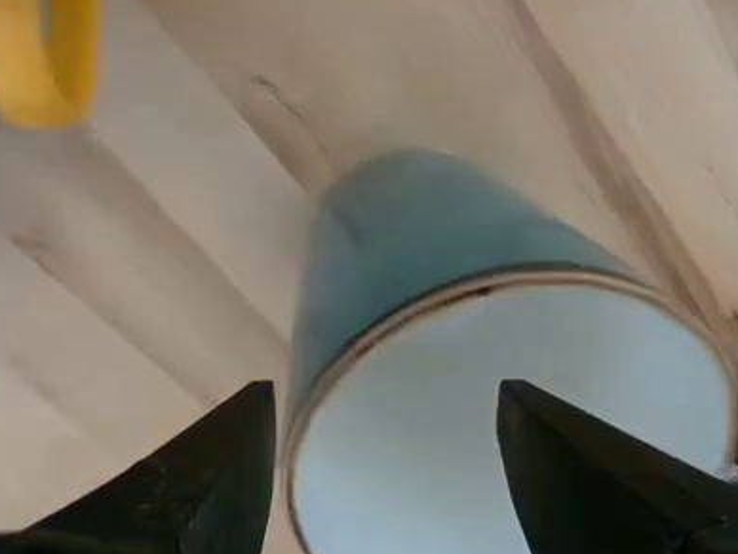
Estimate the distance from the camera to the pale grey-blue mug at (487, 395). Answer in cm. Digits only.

11.7

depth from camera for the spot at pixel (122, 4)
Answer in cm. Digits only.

18.4

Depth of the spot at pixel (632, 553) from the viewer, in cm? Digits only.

6.7

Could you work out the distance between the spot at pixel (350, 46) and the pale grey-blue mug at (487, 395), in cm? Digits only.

12.8

